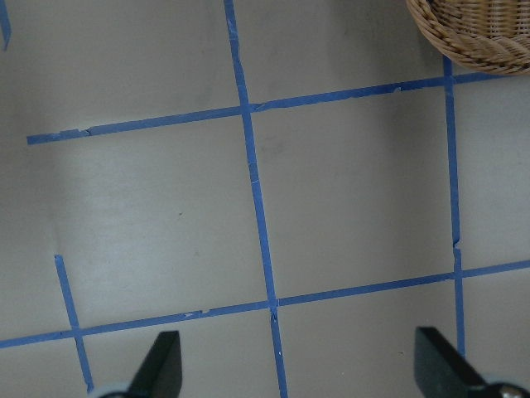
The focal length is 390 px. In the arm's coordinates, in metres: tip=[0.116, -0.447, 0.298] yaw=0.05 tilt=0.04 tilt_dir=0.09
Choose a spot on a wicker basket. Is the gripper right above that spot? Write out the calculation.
Wicker basket: at (483, 35)
Going straight down, the gripper lands at: (267, 220)
Offset right in the image ≈ 0.241 m
Offset up in the image ≈ 0.202 m
Image right, in the arm's axes = (cos(yaw), sin(yaw)) = (cos(0.05), sin(0.05)) = (0.999, 0.050)
Image up, in the arm's axes = (-sin(yaw), cos(yaw)) = (-0.050, 0.999)
Move = offset right × image right + offset up × image up = 0.241 × (0.999, 0.050) + 0.202 × (-0.050, 0.999) = (0.231, 0.214) m
Target = tip + move = (0.116, -0.447) + (0.231, 0.214) = (0.347, -0.233) m
Length of the move = √(0.231² + 0.214²) = 0.315 m
Lined up (within 0.02 m)? 0.315 ≥ 0.02, so no
